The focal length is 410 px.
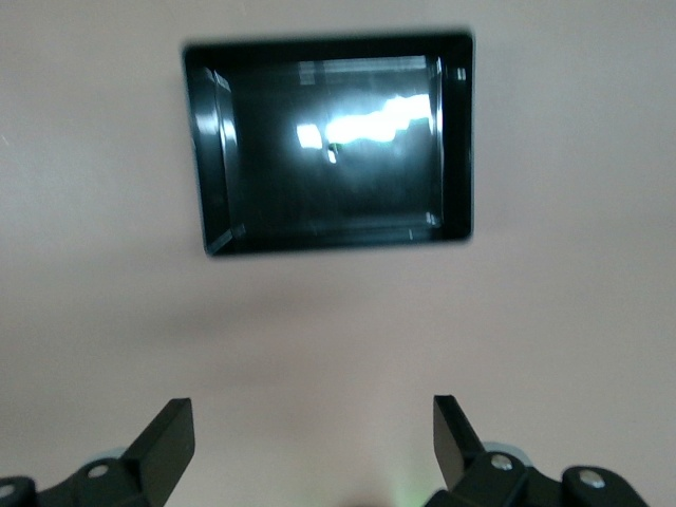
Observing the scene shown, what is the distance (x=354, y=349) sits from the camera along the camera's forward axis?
2.048ft

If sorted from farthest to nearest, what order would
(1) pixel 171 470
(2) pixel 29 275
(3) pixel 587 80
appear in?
(2) pixel 29 275 → (3) pixel 587 80 → (1) pixel 171 470

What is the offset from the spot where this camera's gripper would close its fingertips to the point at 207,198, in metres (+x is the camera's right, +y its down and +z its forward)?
(-0.153, -0.130, 0.339)

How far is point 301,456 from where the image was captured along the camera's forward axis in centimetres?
66.5

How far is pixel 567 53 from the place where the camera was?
0.54m

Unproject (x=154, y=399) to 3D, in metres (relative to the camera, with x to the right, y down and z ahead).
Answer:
(-0.292, 0.228, 0.638)

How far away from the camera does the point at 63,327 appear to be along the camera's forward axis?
60.9 centimetres

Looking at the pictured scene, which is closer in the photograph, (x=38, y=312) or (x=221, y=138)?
(x=221, y=138)

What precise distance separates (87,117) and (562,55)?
64.0 centimetres

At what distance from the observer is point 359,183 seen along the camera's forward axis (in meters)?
0.57

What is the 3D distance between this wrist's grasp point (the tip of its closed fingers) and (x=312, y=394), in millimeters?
503

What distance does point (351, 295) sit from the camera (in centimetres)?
60.6

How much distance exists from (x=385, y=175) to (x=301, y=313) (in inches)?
9.22

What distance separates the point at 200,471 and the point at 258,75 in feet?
2.04

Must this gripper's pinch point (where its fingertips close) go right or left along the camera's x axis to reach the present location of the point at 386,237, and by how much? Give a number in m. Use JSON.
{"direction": "right", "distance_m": 0.072}

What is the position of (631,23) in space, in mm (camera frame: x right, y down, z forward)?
(377, -301, 527)

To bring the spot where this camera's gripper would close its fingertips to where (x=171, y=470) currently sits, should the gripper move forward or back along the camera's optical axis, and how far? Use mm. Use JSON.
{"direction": "back", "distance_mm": 34}

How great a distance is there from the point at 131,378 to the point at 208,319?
160 millimetres

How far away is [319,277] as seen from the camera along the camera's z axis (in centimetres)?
59.9

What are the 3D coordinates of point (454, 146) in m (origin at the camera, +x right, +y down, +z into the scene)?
(0.148, -0.141, 0.529)

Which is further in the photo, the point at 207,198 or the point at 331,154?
the point at 331,154

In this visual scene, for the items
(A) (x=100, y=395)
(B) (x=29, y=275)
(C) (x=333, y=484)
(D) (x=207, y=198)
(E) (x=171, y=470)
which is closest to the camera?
(E) (x=171, y=470)

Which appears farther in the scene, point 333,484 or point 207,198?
point 333,484

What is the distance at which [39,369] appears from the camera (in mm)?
624

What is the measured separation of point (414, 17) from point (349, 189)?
0.24 metres

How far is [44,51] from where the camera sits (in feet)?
1.73

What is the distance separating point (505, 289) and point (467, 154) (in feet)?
0.74
